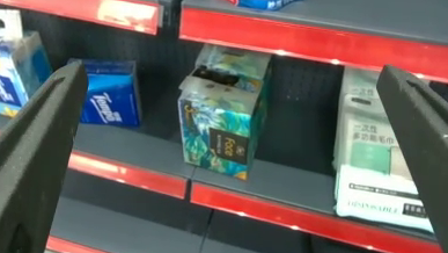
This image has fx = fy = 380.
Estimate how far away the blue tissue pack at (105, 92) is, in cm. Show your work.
Real size ≈ 13.6 cm
Endpoints: (105, 60), (105, 123)
Size in pixels = 123 − 60 = 63 px
Depth = focal length × real size / size in pixels = 380 × 13.6 / 63 = 82.0 cm
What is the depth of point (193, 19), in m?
0.472
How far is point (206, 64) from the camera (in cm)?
68.6
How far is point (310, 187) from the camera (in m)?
0.721
